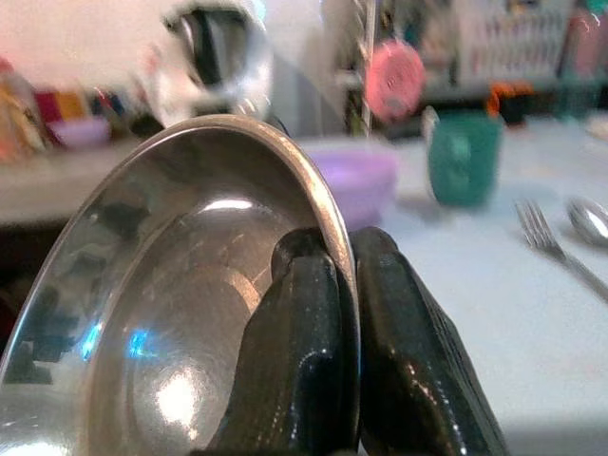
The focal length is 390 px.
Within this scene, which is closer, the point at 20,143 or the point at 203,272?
the point at 203,272

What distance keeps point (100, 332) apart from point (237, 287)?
77 millimetres

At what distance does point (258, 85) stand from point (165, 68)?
9.46 inches

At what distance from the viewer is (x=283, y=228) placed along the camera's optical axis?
136mm

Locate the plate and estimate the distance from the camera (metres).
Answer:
[180, 313], 0.157 metres

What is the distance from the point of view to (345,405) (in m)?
0.065

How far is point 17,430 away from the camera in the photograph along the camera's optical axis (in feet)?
0.492

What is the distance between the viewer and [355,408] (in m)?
0.065

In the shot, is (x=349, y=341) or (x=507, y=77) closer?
(x=349, y=341)

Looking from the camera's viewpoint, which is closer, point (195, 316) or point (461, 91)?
point (195, 316)

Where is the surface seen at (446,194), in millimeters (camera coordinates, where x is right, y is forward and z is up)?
(147, 401, 30)

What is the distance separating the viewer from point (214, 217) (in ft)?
0.528

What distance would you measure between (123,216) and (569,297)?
29.1 centimetres

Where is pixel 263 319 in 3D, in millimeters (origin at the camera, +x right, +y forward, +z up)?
(-7, 66, -16)

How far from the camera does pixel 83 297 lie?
170 mm

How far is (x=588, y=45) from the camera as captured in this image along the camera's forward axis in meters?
0.782

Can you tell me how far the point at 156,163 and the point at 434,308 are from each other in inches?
4.83

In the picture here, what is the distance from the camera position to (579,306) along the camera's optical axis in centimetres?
26.4
